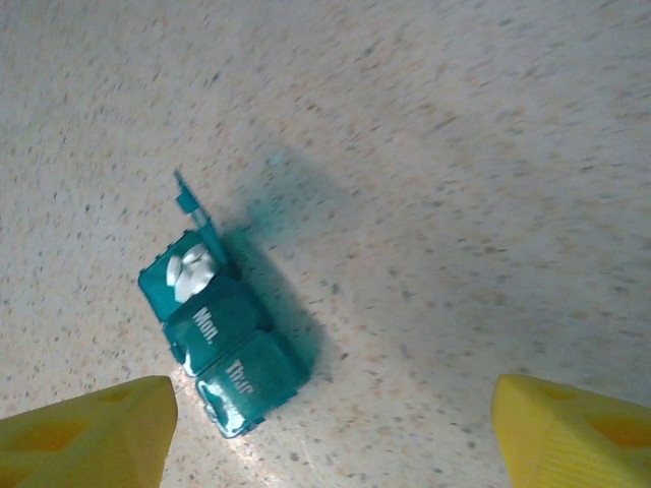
1. Depth of point x=369, y=226 from the viewer? Tell me briefly.
It's roughly 18.0 cm from the lens.
2. Distance of point x=557, y=38 from the lens? Tell me briefly.
About 17.2 cm from the camera.
3. Check whether the distance from the camera to point x=452, y=75 is below 10 cm. Answer yes or no.
No
4. Between point x=449, y=469 and point x=316, y=196, what's closest to the camera? Tell me briefly.
That's point x=449, y=469.
5. How far away does point x=272, y=273 sit from the point where this was shot? Tell me briefly.
Maybe 18.9 cm.
6. If I'm looking through this camera, how far away is point x=216, y=294? Tell me briefly.
Looks like 17.0 cm.
